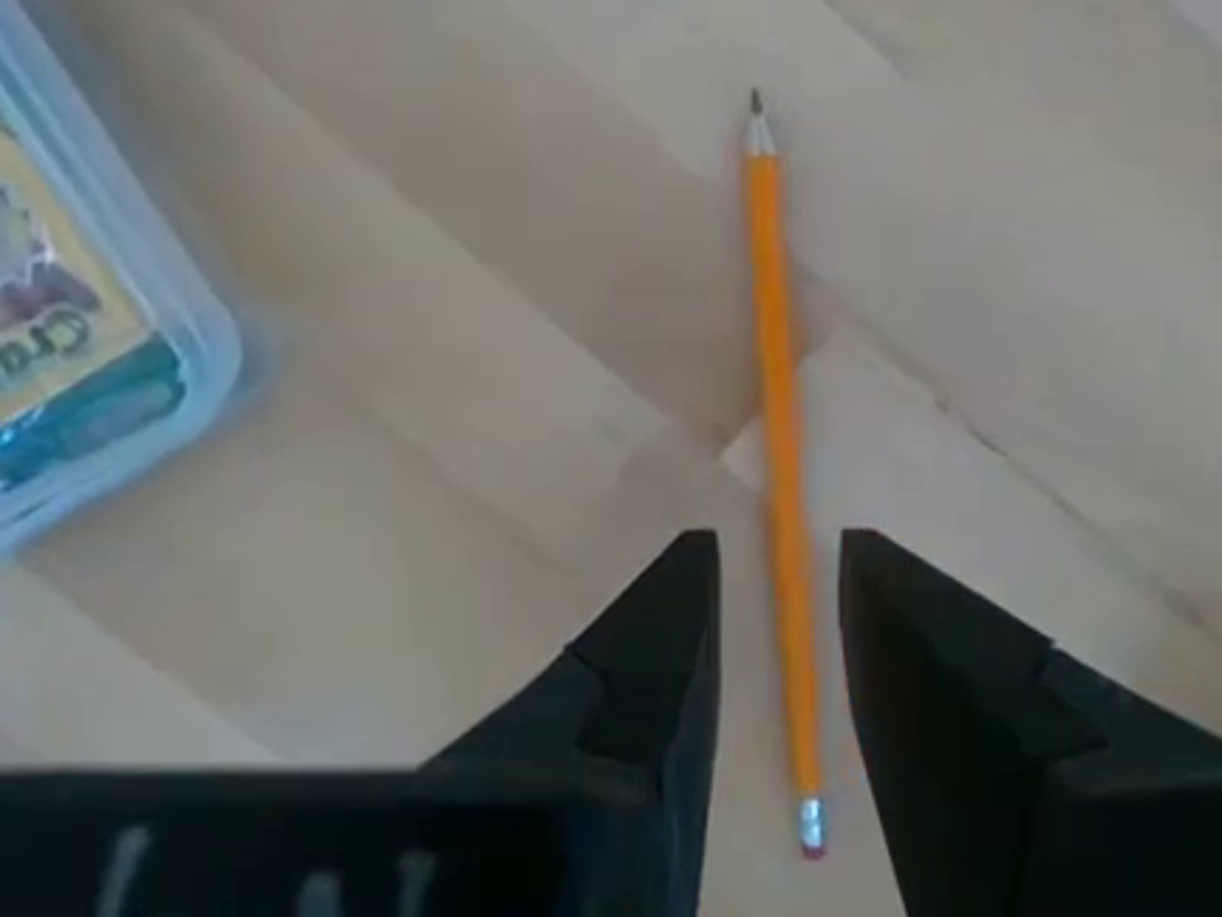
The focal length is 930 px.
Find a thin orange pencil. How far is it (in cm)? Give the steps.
Pixel: (776, 440)
Edge pixels: (758, 94), (813, 859)
Apparent size = √((813 − 758)² + (859 − 94)²) = 767 px
Physical size ≈ 19.6 cm
Depth = focal length × physical size / apparent size = 930 × 19.6 / 767 = 23.8 cm
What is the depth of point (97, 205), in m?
0.195
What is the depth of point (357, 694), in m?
0.245
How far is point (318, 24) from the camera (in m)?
0.207
